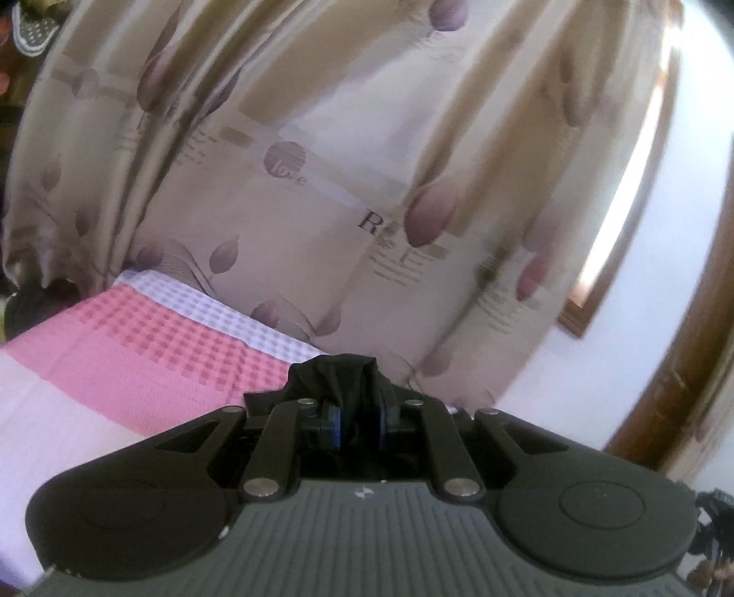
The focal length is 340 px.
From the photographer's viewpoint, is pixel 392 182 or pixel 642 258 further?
pixel 642 258

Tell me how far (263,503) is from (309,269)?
2.073ft

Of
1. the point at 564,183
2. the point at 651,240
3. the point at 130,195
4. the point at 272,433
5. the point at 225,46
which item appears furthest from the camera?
the point at 651,240

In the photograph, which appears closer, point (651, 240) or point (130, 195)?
point (130, 195)

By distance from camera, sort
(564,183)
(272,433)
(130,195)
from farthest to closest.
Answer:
(564,183) > (130,195) > (272,433)

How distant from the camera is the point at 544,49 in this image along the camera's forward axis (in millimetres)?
477

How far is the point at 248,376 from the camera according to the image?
1.671 ft

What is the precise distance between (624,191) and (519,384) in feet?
1.95

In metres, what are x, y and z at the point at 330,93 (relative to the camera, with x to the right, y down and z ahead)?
(-0.062, -0.394, 0.544)

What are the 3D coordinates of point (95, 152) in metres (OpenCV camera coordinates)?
(-0.560, -0.320, 0.489)

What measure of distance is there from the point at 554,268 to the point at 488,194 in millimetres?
233

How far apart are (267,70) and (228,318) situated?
0.47 m

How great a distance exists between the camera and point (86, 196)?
1.737 feet

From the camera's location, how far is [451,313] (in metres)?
0.71

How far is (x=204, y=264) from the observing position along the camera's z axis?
65.2 cm

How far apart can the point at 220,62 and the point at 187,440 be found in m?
0.63

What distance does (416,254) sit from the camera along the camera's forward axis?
24.41 inches

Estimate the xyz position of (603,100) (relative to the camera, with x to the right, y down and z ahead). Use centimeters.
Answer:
(52.9, -45.0, 50.3)

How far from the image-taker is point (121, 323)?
0.42 meters

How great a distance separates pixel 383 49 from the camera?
52.4 centimetres

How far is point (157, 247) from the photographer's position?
0.59 meters

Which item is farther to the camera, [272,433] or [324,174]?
[324,174]

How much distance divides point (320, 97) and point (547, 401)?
3.076ft
